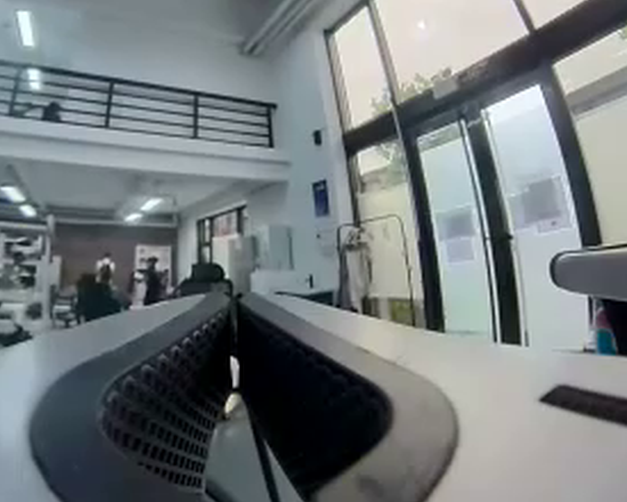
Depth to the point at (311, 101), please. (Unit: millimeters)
4452 mm

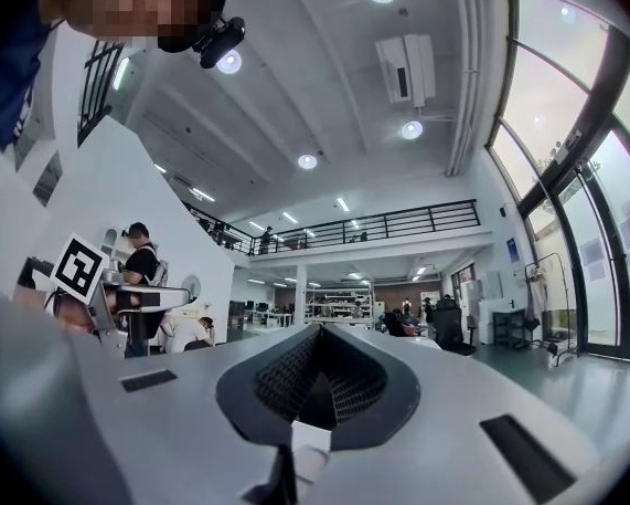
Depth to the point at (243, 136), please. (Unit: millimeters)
4490 mm

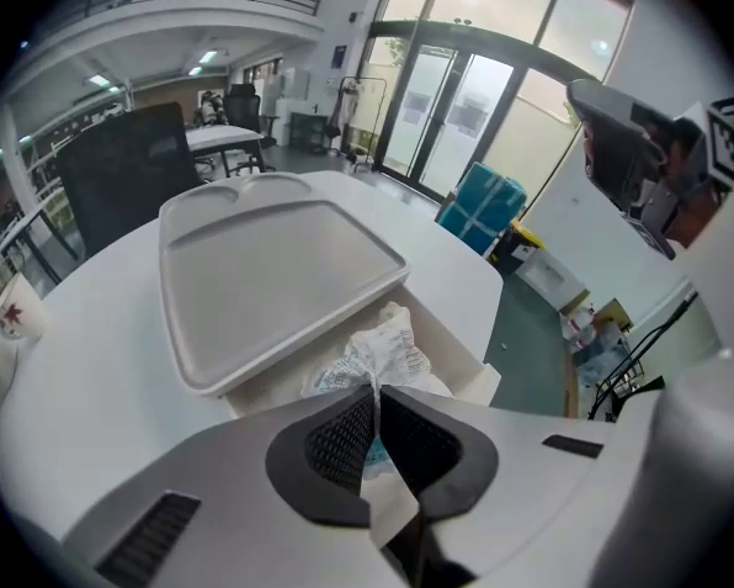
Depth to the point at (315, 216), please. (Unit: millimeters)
204 mm

